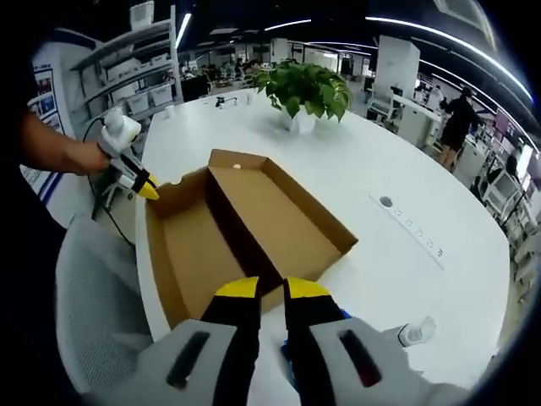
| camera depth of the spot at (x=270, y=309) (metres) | 0.234 |
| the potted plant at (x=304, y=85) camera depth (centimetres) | 50.6 |
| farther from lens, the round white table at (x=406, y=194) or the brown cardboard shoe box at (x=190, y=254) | round white table |
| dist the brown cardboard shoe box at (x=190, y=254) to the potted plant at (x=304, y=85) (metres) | 0.596 |
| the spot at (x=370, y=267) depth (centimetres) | 28.2 |
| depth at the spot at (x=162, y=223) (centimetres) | 35.2 |
